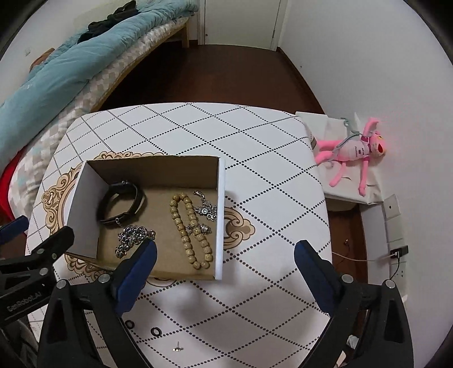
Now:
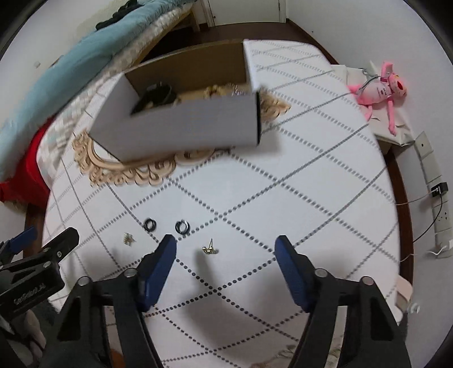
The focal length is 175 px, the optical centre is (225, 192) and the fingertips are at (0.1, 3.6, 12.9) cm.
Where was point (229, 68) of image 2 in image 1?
[200, 175]
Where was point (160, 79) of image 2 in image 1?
[126, 175]
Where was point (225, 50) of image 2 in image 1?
[198, 162]
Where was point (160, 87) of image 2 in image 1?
[125, 184]
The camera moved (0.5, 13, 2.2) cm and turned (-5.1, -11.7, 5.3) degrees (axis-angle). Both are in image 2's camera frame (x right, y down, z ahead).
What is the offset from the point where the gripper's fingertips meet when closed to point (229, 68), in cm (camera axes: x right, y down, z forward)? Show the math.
Match in image 1: (200, 175)
Lens distortion: too large to triangulate
Depth by eye ≈ 19.0 cm
Right of the camera ≈ 0.5 cm
Down from the camera ≈ -16.6 cm
From the fingertips = (right, down, depth) - fingertips = (0.5, -16.6, 19.0) - (0.1, 3.6, 12.9) = (0.4, -20.2, 6.1) cm
If I closed now, would that point be between the fingertips? no
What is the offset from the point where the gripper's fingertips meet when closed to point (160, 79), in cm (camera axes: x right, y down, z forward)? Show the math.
Match in image 1: (126, 175)
Lens distortion: too large to triangulate
Depth by eye ≈ 19.9 cm
Right of the camera ≈ -9.2 cm
Down from the camera ≈ -16.1 cm
From the fingertips = (right, down, depth) - fingertips = (-9.2, -16.1, 19.9) - (0.1, 3.6, 12.9) = (-9.3, -19.7, 7.0) cm
If I closed now, would that point be between the fingertips? no
